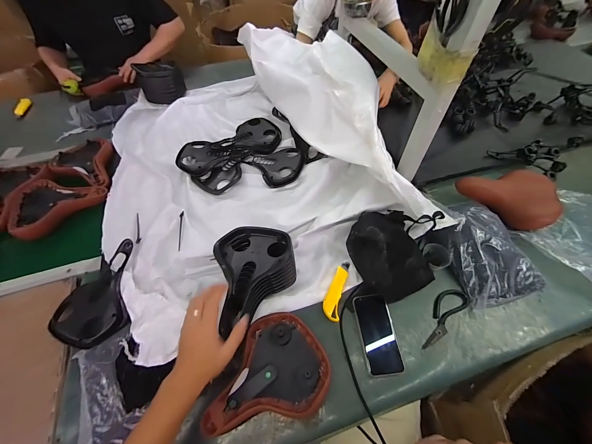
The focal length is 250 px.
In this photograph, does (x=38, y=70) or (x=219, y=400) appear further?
(x=38, y=70)

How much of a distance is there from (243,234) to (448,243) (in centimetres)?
51.8

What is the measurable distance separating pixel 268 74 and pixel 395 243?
68.9cm

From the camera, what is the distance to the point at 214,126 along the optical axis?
94.2 centimetres

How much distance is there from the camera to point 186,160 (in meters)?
0.827

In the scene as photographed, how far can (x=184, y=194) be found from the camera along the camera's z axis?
2.486ft

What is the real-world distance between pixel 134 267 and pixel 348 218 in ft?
1.828

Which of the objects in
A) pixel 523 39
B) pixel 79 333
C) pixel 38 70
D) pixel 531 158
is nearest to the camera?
pixel 79 333

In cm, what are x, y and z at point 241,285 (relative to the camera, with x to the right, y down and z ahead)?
(-11.3, 13.1, 52.5)

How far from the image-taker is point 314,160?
79.5cm

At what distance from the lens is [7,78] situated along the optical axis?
123.4 centimetres

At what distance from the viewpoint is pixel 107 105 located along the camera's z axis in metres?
1.051

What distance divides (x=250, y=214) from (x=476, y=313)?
0.613 m

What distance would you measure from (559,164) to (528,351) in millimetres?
637

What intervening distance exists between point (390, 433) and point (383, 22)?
4.549 ft

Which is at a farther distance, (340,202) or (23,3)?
(23,3)

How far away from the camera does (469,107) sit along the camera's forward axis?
3.087ft

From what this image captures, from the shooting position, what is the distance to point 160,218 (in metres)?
0.676

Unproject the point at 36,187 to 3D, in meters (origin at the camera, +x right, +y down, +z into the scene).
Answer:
(-0.803, -0.108, 0.780)

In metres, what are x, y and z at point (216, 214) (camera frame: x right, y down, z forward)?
(-0.229, -0.022, 0.724)

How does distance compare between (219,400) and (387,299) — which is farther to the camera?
(387,299)

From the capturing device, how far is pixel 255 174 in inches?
31.67

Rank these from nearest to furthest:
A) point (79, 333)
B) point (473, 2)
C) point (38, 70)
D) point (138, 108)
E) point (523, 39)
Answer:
point (473, 2) < point (79, 333) < point (138, 108) < point (38, 70) < point (523, 39)
